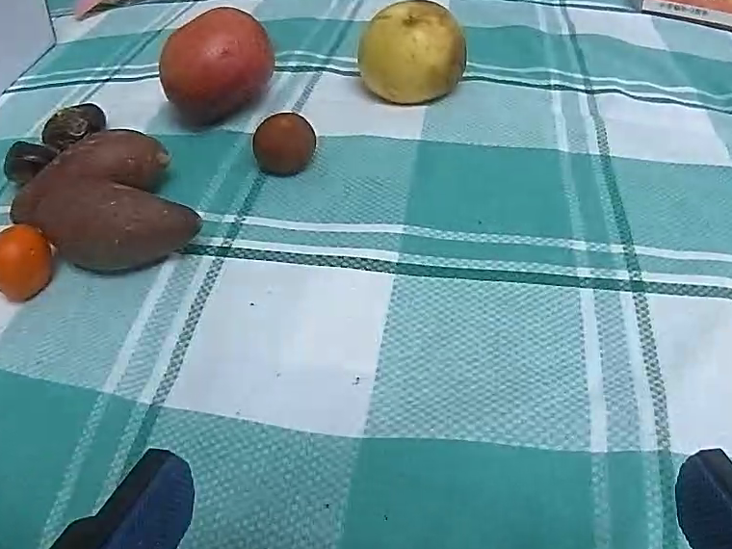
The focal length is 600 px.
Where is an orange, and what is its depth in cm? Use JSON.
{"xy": [17, 255], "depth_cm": 21.3}
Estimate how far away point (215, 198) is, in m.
0.27
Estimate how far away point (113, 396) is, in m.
0.19
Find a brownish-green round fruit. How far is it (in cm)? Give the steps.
Position in the image: (285, 138)
Endpoints: (252, 143), (316, 143)
Apparent size = 316 - 252 = 64 px
Actual size ≈ 3.2 cm
Distance = focal length × actual size / apparent size = 600 × 3.2 / 64 = 30.0 cm
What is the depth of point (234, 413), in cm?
19.1
